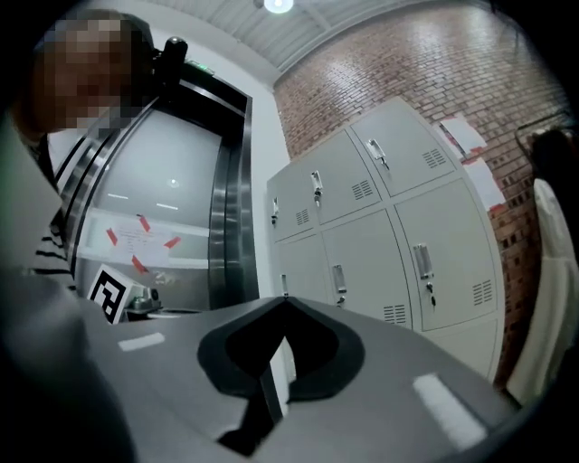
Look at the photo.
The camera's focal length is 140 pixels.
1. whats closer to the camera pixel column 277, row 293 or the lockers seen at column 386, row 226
The lockers seen at column 386, row 226.
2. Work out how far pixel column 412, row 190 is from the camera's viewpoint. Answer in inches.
Maybe 14 in.
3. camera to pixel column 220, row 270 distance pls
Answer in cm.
It's roughly 69 cm from the lens.
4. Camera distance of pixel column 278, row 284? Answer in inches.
That's 27 in.
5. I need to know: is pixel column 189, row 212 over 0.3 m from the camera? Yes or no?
Yes.
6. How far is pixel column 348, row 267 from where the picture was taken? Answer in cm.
Looks like 46 cm.
